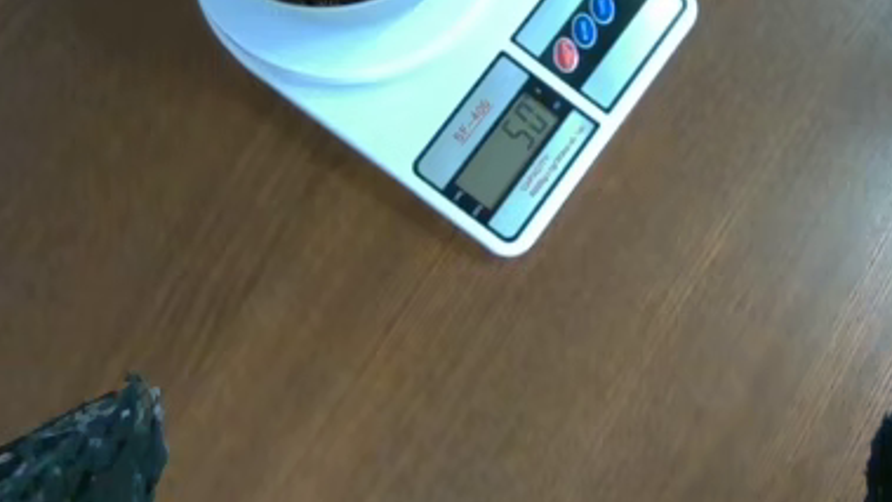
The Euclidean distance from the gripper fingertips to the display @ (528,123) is 25.4 cm.
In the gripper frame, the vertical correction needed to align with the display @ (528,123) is 5.9 cm down.
